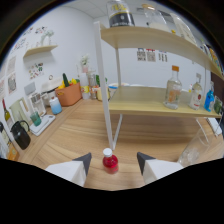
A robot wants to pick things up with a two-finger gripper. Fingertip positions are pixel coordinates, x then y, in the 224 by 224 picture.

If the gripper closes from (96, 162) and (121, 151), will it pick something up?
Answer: Yes

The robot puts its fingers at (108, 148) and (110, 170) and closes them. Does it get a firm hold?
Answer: Yes

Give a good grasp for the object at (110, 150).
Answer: [[102, 167], [121, 153]]

